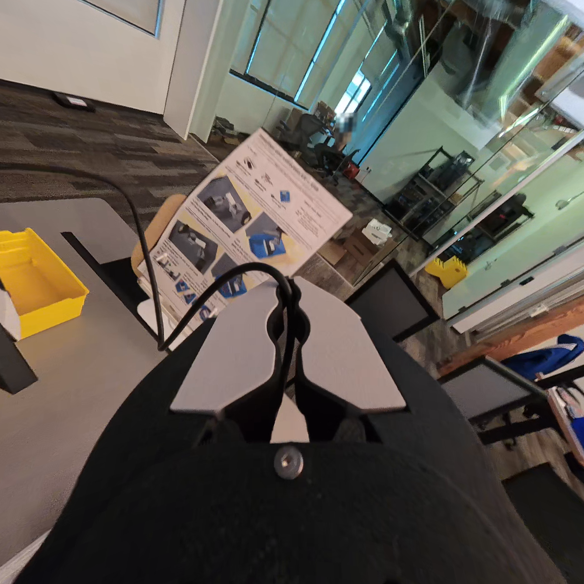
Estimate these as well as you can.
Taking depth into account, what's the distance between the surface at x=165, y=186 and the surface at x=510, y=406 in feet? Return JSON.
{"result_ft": 8.9}

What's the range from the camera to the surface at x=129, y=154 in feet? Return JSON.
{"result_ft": 7.5}

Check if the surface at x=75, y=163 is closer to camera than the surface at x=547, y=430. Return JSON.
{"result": true}

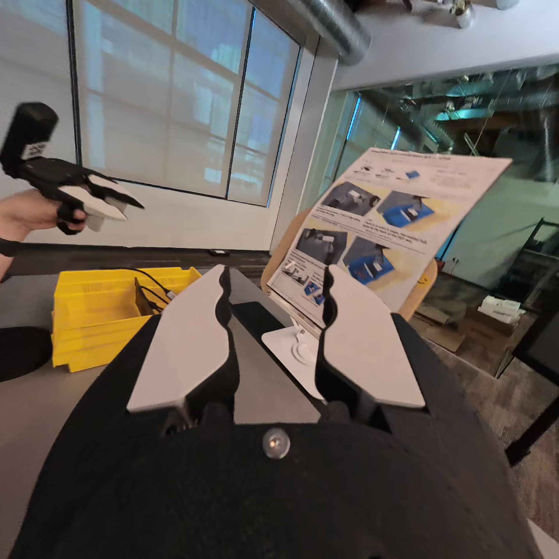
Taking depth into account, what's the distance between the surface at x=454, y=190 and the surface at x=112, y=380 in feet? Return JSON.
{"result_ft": 1.7}

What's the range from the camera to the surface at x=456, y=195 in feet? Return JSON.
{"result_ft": 1.3}

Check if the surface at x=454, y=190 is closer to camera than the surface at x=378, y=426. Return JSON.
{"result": false}

